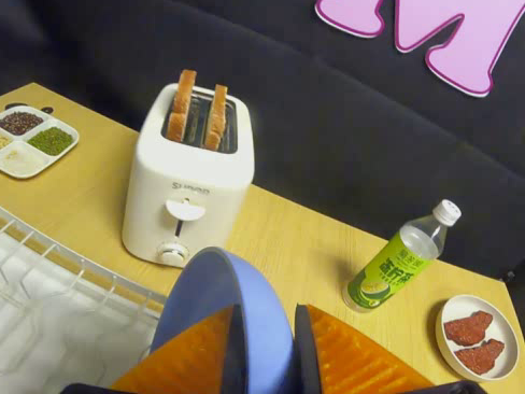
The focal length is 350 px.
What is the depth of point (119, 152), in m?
0.539
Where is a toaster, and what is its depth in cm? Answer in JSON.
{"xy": [188, 180], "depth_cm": 31.6}
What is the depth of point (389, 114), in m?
0.580
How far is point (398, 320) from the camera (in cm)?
45.1
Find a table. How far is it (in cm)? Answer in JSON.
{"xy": [84, 196], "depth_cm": 42.8}
